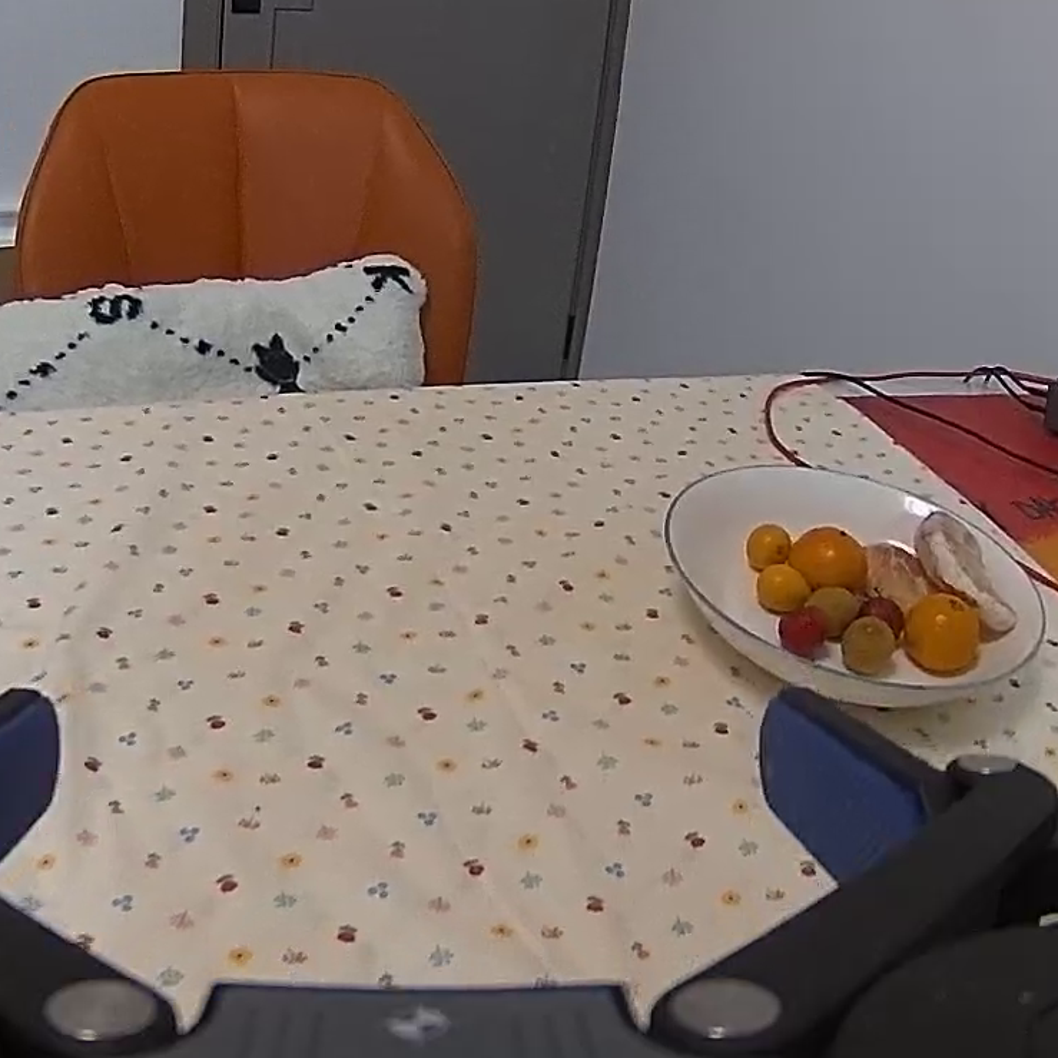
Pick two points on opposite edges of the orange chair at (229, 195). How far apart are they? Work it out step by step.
Real size ≈ 46.0 cm
Opposite edges: (37, 154), (478, 248)
Size in pixels = √((478 - 37)² + (248 - 154)²) = 451 px
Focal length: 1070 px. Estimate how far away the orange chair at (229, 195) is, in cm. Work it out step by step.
Distance = focal length × real size / size in pixels = 1070 × 46.0 / 451 = 109.1 cm
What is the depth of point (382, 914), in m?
0.340
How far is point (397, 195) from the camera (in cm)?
110.0
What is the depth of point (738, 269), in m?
1.763
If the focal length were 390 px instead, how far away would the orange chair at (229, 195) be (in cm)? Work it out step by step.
Distance = focal length × real size / size in pixels = 390 × 46.0 / 451 = 39.8 cm
